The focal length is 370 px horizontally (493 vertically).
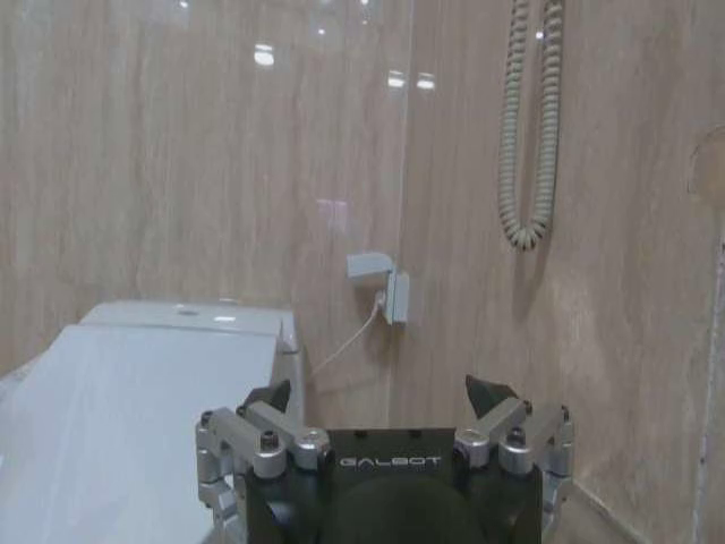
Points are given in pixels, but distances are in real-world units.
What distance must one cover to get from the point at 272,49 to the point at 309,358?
64.8 cm

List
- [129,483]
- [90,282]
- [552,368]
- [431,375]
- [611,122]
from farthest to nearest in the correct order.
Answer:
[90,282] → [431,375] → [129,483] → [552,368] → [611,122]

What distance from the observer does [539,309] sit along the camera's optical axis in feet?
1.305

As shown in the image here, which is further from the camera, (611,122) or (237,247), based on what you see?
(237,247)

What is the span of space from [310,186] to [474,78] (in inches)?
20.92

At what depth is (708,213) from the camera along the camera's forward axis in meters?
0.226

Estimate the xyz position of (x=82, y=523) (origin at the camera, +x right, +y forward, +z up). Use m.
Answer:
(-0.357, 0.458, -0.232)

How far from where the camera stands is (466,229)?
0.609 m

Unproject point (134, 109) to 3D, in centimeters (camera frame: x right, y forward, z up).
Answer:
(-60.7, 95.7, 33.3)

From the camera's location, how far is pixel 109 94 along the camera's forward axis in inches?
37.42

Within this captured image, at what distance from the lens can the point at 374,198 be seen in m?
1.038

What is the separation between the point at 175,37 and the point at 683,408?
1.166 metres

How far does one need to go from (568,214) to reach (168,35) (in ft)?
3.443

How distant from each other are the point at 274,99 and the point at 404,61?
380mm

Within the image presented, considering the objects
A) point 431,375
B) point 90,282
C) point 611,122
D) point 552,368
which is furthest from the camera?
point 90,282

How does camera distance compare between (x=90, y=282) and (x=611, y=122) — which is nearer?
(x=611, y=122)

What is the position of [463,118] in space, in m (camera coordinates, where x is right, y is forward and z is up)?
(0.172, 0.635, 0.208)

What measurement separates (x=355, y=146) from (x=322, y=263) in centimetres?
26.3

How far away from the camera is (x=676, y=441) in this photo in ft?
0.789

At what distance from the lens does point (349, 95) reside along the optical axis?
3.388ft

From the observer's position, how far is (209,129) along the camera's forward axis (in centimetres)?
97.9

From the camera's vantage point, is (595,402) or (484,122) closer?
(595,402)

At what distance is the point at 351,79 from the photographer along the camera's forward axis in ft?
3.393
